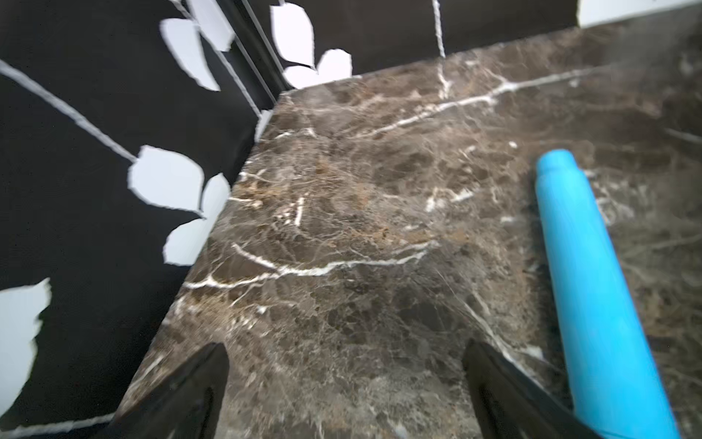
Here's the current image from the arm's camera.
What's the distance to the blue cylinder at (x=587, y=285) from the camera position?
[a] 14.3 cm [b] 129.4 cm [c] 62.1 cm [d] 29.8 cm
a
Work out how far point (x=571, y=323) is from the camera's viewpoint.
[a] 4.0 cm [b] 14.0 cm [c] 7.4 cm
b
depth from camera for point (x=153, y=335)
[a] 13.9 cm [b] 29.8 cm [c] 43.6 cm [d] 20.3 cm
b
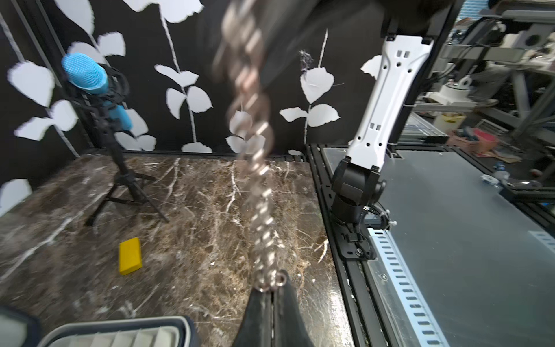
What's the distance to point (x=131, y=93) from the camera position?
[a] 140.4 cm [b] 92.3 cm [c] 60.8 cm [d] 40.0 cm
c
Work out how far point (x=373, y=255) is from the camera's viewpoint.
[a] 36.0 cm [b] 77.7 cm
a
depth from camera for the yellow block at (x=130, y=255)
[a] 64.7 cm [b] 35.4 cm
b
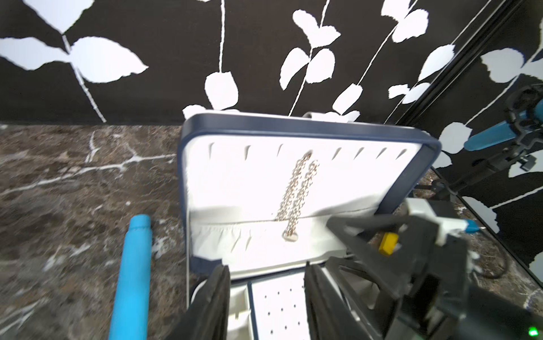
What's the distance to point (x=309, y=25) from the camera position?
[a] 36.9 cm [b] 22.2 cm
a
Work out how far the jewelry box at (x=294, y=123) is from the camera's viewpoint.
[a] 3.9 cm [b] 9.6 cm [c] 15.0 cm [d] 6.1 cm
c
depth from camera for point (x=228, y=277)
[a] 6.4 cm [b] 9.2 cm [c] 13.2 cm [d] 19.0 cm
b
